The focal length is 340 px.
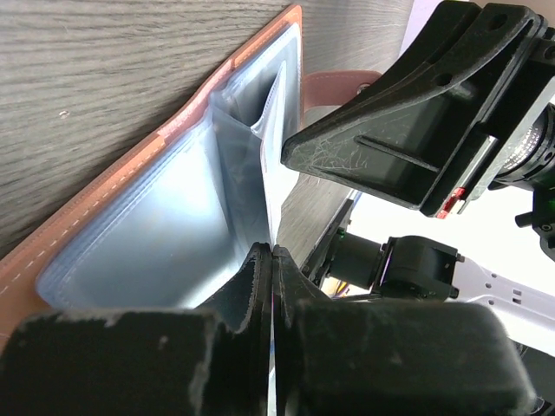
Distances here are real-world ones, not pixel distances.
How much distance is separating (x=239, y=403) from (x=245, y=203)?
0.093 m

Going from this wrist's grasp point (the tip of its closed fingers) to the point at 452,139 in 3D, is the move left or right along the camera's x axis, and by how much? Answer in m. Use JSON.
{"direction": "right", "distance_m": 0.090}

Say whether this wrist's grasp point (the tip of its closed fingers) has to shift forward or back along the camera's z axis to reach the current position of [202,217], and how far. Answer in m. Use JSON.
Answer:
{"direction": "back", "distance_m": 0.021}

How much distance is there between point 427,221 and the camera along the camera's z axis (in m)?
0.684

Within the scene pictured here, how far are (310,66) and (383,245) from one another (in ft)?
0.989

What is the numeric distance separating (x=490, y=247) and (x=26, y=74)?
759mm

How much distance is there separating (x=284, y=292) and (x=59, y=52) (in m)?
0.072

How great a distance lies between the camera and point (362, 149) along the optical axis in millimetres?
170

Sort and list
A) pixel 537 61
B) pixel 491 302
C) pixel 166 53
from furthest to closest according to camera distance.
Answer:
pixel 491 302, pixel 537 61, pixel 166 53

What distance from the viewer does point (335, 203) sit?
427 mm

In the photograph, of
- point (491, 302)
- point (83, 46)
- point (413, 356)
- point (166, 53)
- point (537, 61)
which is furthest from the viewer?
point (491, 302)

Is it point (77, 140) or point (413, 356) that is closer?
point (413, 356)

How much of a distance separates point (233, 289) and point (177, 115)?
0.053 m

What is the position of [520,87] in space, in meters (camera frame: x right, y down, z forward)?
(0.116, -0.058, 0.161)

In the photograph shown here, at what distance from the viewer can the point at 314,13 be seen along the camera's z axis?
17.4 cm

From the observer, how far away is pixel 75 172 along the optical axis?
0.251ft

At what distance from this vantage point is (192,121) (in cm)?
10.7

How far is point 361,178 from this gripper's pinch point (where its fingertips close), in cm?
6.7

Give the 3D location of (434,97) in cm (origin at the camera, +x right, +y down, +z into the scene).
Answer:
(7.5, -5.4, 16.3)

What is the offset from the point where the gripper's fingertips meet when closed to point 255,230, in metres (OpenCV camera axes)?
(-0.007, -0.009, 0.004)

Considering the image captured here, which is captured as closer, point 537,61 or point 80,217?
point 80,217

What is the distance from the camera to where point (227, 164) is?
128mm

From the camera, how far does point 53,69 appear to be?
6.5cm

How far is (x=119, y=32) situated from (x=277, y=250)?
0.292 feet

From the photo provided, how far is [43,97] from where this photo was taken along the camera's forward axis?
0.065 metres

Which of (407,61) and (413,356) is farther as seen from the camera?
(407,61)

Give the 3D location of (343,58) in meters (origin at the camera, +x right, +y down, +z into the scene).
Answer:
(0.049, -0.112, 0.252)
